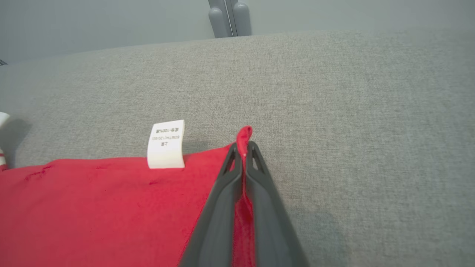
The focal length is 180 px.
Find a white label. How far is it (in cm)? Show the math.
Pixel: (166, 144)
Endpoints: (165, 122), (165, 168)
Apparent span = 168 - 122 = 46 px
True span ≈ 3.2 cm
Distance from the camera = focal length * true span / apparent span = 180 * 3.2 / 46 = 12.5 cm
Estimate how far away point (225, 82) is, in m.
0.183
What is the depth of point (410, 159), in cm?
12.4
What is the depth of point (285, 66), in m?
0.184
